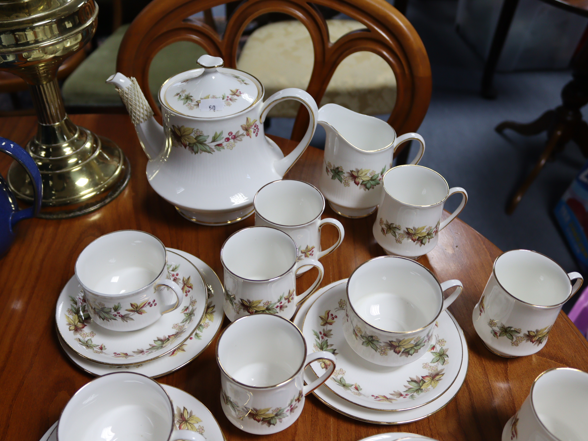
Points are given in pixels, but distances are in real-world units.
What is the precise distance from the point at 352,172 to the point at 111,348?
393 mm

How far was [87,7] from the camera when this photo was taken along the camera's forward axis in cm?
61

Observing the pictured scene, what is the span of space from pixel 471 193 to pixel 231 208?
1.35m

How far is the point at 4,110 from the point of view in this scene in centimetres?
183

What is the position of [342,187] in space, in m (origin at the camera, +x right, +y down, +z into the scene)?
(0.07, -0.05, 0.69)

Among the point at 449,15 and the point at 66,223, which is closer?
the point at 66,223

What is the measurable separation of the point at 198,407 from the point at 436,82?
7.13 feet

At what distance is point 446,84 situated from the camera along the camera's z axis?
2287 mm

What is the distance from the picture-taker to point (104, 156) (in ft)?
2.44

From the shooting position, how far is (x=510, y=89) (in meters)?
2.28

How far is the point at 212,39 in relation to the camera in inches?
33.2

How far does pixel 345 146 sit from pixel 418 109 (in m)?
0.27

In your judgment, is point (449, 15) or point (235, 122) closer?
point (235, 122)

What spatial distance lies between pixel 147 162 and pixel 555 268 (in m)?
0.63

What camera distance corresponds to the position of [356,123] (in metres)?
0.76

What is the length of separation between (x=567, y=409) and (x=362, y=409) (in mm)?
197

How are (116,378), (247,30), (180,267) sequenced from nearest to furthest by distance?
(116,378) < (180,267) < (247,30)

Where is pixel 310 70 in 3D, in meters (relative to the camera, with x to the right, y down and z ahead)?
(0.05, -0.46, 1.43)

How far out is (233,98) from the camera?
2.00 feet

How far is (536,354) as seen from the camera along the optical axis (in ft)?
1.80

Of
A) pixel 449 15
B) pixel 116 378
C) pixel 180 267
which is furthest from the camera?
pixel 449 15

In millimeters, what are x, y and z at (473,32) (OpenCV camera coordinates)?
(954, -1002, 2493)

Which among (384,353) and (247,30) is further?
(247,30)
